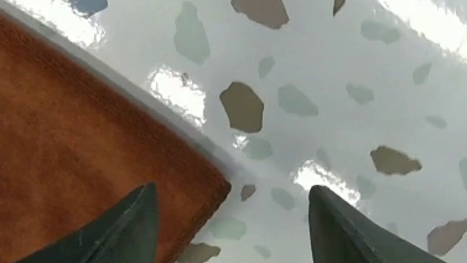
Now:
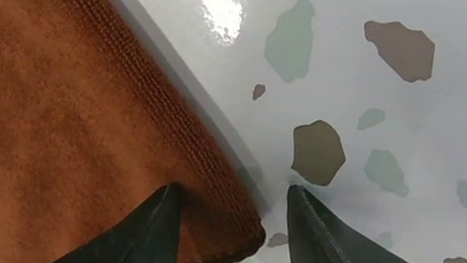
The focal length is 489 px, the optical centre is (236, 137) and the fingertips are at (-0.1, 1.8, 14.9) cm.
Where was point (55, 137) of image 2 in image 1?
[57, 173]
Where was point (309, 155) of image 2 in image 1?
[238, 112]
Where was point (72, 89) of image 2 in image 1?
[57, 129]
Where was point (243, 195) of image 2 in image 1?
[204, 163]
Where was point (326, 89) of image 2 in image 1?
[227, 58]
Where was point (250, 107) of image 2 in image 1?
[183, 93]
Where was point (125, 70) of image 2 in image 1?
[85, 92]
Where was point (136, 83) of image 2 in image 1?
[95, 99]
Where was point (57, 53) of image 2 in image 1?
[38, 104]
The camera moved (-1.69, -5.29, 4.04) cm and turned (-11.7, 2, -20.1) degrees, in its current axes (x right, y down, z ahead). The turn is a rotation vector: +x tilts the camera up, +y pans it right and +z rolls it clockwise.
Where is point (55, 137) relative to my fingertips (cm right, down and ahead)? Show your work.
In image 1: (57, 173)
Lens distortion: small
With the camera's turn undone = (57, 173) rotated by (11.7, -2, 20.1) degrees = (50, 5)
Parallax in y = 5 - 137 = -132 px
Pixels from centre = 5 - 137 = -132 px
Depth = (focal length * move down - pixels from centre * move ahead) / parallax = (489 * (-5.29) - (-132) * 4.04) / (-132) = (-2586.81 - (-533.28)) / (-132) = -2053.53 / (-132) = 15.6 cm
Right of the camera = (x - centre x) * depth / focal length = (55 - 236) * 15.6 / 489 = -5.8 cm
Down from the camera = (y - centre y) * depth / focal length = (137 - 137) * 15.6 / 489 = 0.0 cm
Offset = (right, down, depth) - fingertips = (-5.8, 0.0, 15.6) - (-0.1, 1.8, 14.9) = (-5.7, -1.8, 0.7) cm
Between the fingers? no
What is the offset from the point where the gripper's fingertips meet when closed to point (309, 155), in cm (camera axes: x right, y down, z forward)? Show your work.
In image 1: (238, 112)
Lens distortion: small
With the camera's turn undone = (238, 112) rotated by (11.7, -2, 20.1) degrees = (248, 11)
Parallax in y = 11 - 155 = -144 px
Pixels from centre = 11 - 137 = -126 px
Depth = (focal length * move down - pixels from centre * move ahead) / parallax = (489 * (-5.29) - (-126) * 4.04) / (-144) = (-2586.81 - (-509.04)) / (-144) = -2077.77 / (-144) = 14.4 cm
Right of the camera = (x - centre x) * depth / focal length = (309 - 236) * 14.4 / 489 = 2.1 cm
Down from the camera = (y - centre y) * depth / focal length = (155 - 137) * 14.4 / 489 = 0.5 cm
Offset = (right, down, depth) - fingertips = (2.1, 0.5, 14.4) - (-0.1, 1.8, 14.9) = (2.2, -1.3, -0.5) cm
Between the fingers? maybe
